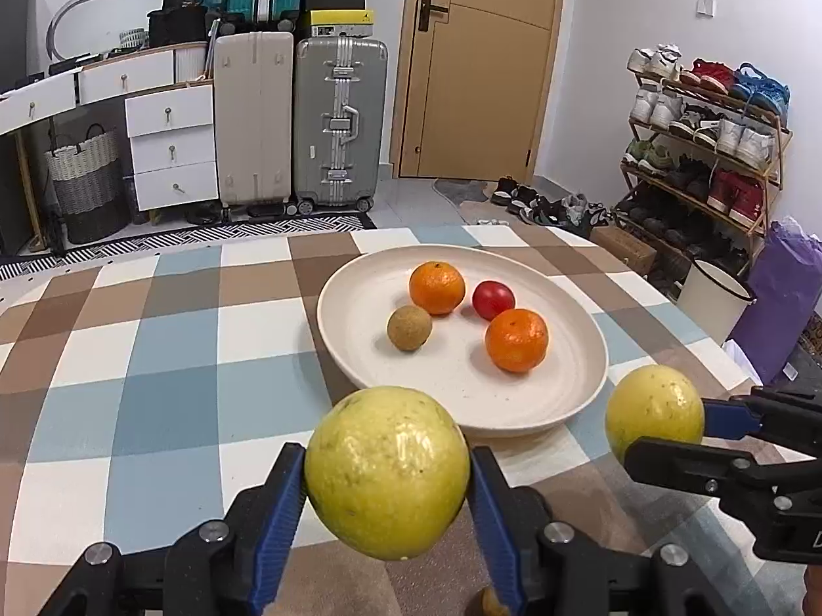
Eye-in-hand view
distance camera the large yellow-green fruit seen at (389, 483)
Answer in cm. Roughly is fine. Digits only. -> 9
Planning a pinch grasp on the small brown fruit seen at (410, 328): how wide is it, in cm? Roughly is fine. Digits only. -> 3
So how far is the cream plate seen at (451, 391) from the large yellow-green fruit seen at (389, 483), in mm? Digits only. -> 149
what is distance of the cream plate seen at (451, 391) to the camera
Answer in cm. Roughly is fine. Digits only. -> 24
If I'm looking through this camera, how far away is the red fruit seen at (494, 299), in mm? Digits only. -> 284
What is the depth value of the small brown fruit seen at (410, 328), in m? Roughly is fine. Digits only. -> 0.25
